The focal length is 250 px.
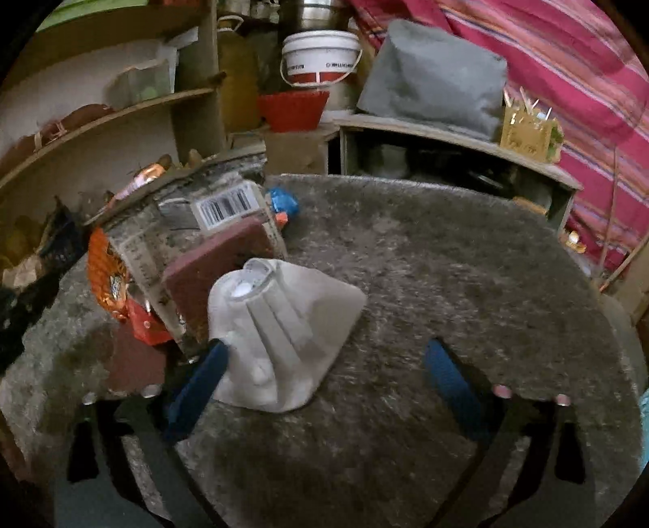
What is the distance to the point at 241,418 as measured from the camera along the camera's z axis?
12.1 cm

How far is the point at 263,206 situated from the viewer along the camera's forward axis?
0.427 feet

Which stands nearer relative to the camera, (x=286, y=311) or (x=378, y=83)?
(x=286, y=311)

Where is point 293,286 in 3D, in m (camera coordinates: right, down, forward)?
(-0.014, 0.008, 0.108)

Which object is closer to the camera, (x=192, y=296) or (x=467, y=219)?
(x=192, y=296)

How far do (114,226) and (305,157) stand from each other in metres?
0.578

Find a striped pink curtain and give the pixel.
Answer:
[568, 61]

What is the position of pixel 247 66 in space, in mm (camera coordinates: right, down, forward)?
(-275, -707, 636)

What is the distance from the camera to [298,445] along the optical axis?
0.360ft

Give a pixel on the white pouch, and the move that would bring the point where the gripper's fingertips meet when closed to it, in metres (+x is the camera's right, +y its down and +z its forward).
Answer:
[280,333], offset (-0.021, -0.007, -0.022)

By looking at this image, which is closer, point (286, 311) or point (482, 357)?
point (286, 311)

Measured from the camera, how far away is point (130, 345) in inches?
5.61

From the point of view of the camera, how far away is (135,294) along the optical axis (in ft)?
0.382

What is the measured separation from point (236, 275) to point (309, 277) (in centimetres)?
3.4

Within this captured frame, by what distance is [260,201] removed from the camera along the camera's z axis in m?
0.129

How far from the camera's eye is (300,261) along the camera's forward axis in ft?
0.748

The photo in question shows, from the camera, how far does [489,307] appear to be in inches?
6.87

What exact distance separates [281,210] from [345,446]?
0.656ft

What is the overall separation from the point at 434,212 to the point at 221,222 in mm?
260
